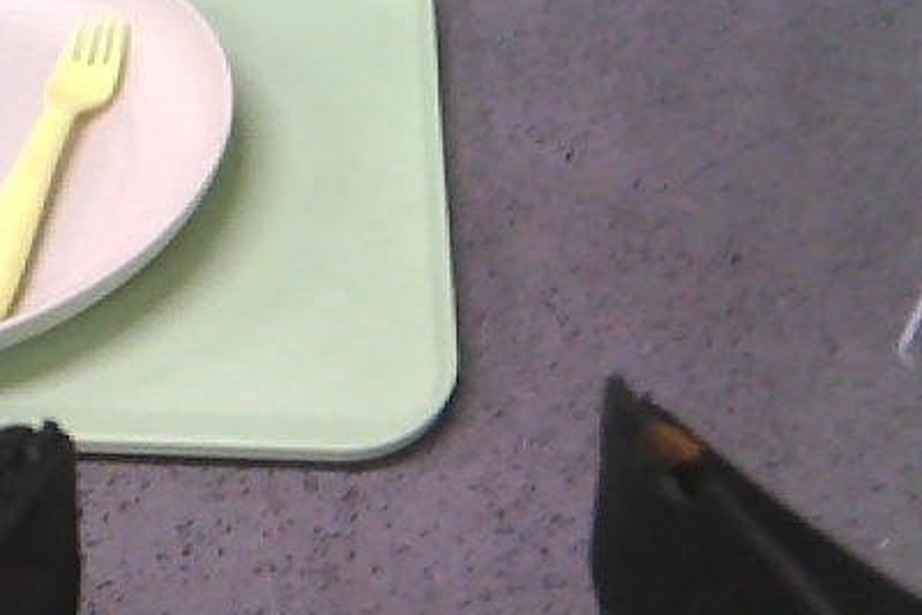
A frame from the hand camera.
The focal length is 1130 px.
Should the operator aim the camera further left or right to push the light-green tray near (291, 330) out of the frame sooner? right
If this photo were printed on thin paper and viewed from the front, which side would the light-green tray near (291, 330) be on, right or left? left
